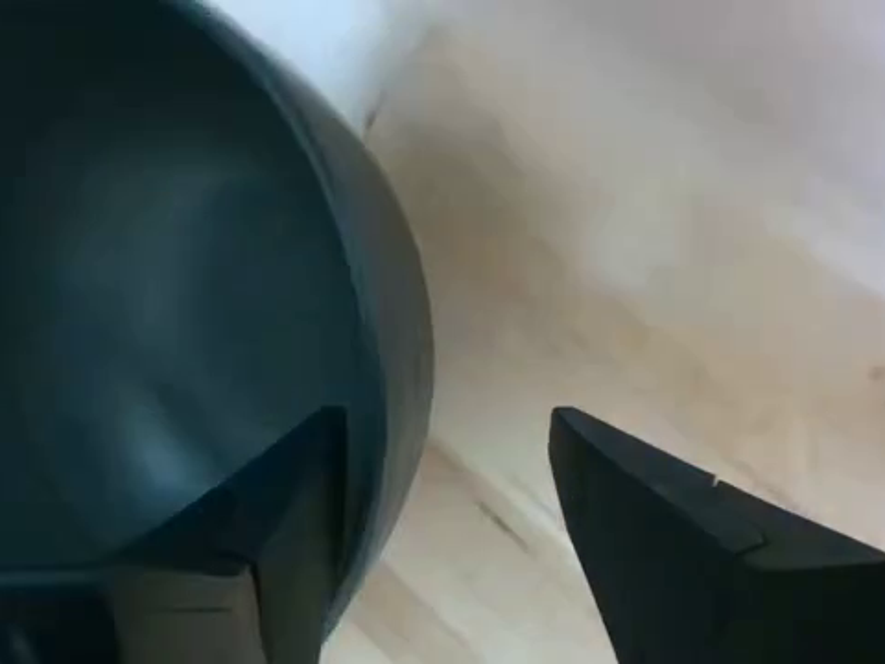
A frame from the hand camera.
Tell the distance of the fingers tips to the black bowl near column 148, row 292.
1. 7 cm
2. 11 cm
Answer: 2
